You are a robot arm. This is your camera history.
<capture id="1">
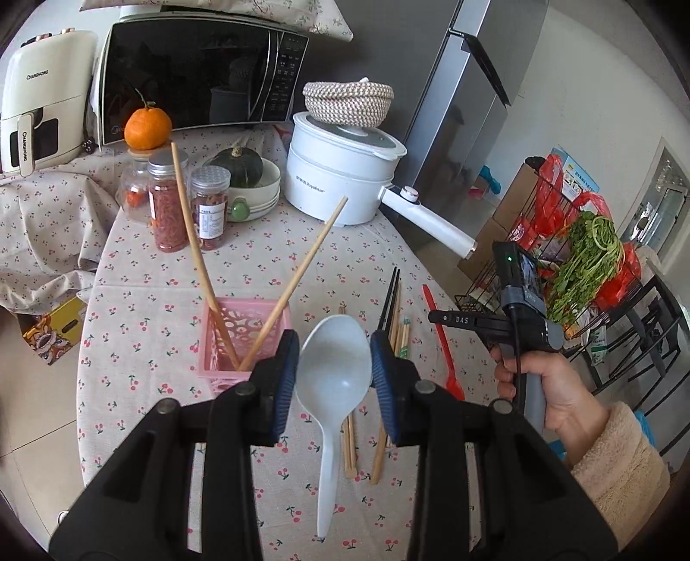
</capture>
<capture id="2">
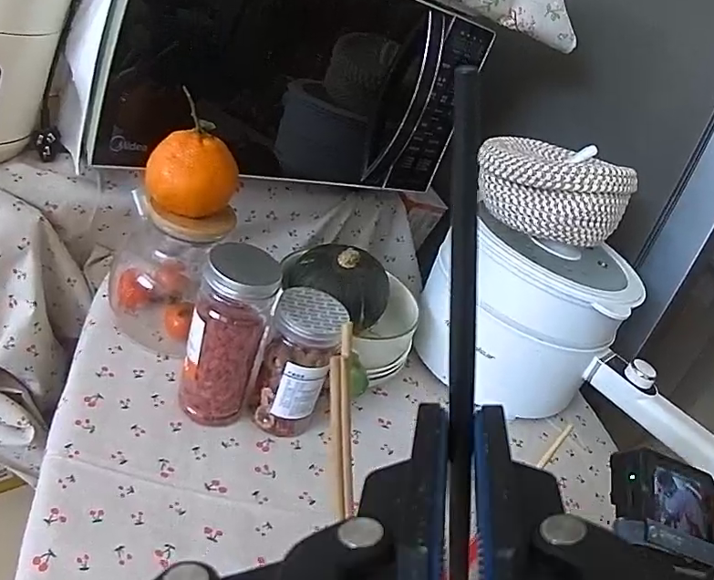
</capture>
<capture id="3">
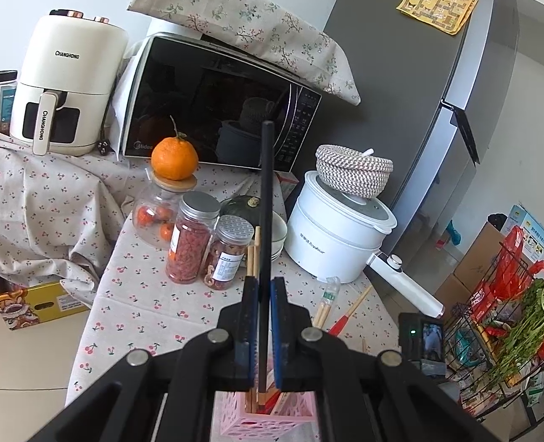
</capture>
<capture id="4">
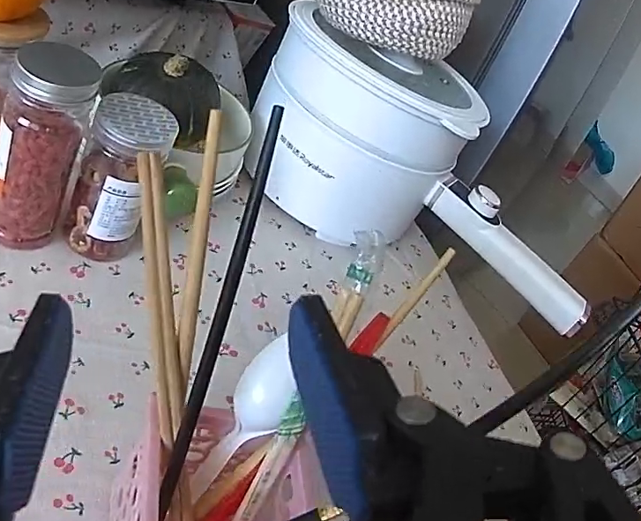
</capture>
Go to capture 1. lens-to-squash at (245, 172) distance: 410 mm
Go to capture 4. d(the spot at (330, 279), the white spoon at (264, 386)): 288 mm
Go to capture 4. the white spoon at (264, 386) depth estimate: 234 mm
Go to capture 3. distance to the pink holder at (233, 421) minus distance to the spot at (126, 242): -224 mm
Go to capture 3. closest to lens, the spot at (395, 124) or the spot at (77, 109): the spot at (77, 109)
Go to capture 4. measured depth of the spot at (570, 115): 948 mm
